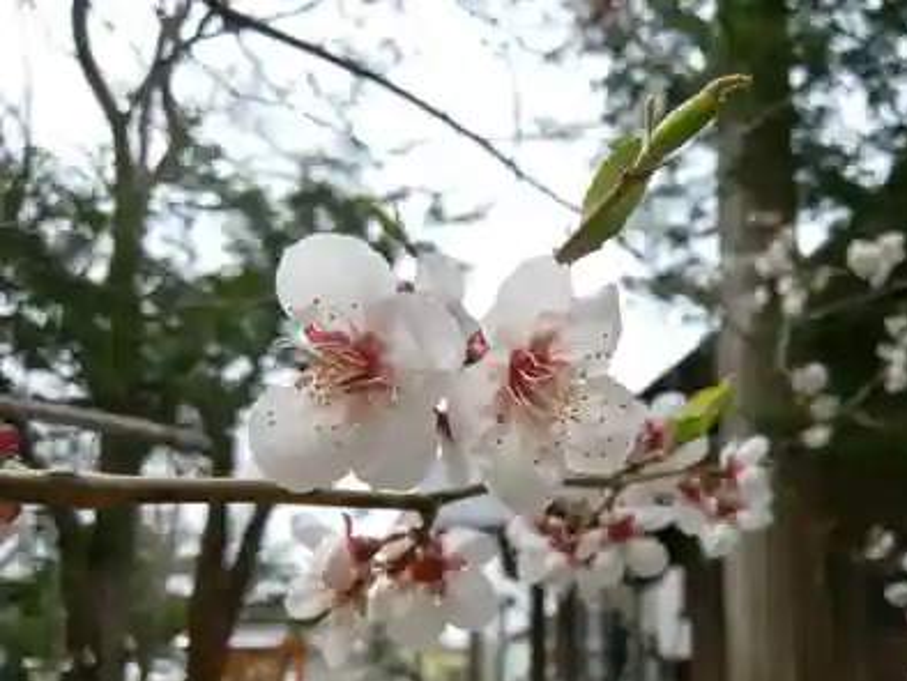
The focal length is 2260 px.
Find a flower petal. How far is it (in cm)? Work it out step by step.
Position in the image: (332, 281)
Edge pixels: (277, 279), (394, 284)
Span in the image = √((394 - 277)² + (284 - 279)²) = 117 px
Real span ≈ 1.4 cm
Depth = focal length · real span / span in the image = 2260 · 1.4 / 117 = 27.0 cm
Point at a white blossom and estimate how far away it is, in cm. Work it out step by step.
Position in the image: (355, 371)
Edge pixels: (341, 477), (367, 245)
Span in the image = √((367 - 341)² + (477 - 245)²) = 233 px
Real span ≈ 2.8 cm
Depth = focal length · real span / span in the image = 2260 · 2.8 / 233 = 27.2 cm
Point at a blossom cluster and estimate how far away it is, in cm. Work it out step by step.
Position in the image: (484, 435)
Edge pixels: (268, 389), (765, 523)
Span in the image = √((765 - 268)² + (523 - 389)²) = 515 px
Real span ≈ 6.5 cm
Depth = focal length · real span / span in the image = 2260 · 6.5 / 515 = 28.5 cm
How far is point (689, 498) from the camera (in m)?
0.41
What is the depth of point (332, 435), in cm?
27.4
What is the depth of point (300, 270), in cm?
27.8
